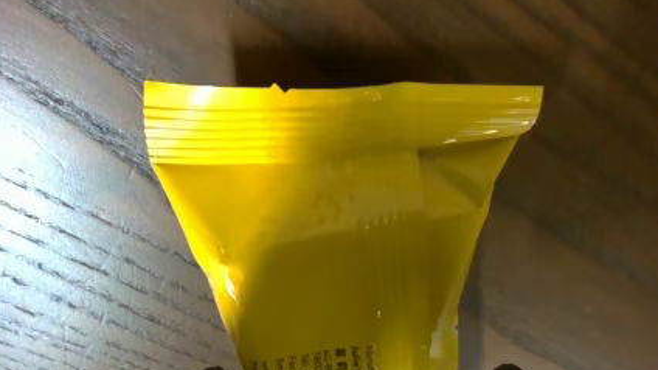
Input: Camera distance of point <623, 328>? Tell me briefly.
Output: It's about 13.0 centimetres away.
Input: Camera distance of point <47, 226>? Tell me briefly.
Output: It's about 11.1 centimetres away.
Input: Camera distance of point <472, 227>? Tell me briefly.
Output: It's about 8.9 centimetres away.
